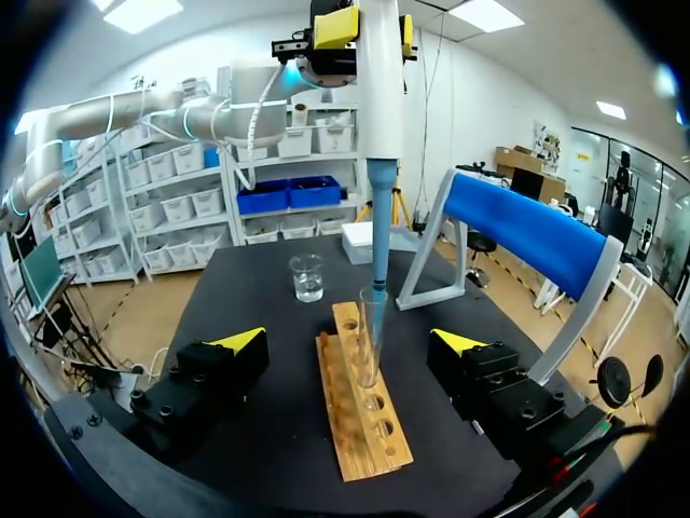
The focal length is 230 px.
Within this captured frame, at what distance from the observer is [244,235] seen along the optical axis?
1824 millimetres

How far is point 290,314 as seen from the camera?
43.1cm

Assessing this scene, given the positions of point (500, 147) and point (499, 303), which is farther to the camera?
point (500, 147)

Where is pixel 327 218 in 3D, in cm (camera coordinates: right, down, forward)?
(-23.4, -35.4, 232.6)

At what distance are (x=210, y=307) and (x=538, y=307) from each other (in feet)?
6.952

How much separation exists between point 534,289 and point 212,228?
3129mm

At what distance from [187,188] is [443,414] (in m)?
2.582

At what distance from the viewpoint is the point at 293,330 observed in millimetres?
392

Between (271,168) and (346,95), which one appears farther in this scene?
(271,168)

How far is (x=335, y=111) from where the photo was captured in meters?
1.714

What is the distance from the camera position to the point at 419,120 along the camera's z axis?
7.129ft

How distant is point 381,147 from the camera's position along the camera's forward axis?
0.344 feet

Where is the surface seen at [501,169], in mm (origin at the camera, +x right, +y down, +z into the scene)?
(2163, -1178, 2556)

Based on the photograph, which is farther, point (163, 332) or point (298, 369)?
point (163, 332)

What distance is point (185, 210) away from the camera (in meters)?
1.607

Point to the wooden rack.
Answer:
[361,433]

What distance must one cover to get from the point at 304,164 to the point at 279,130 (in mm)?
2013

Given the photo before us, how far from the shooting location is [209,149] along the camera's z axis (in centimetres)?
145.4
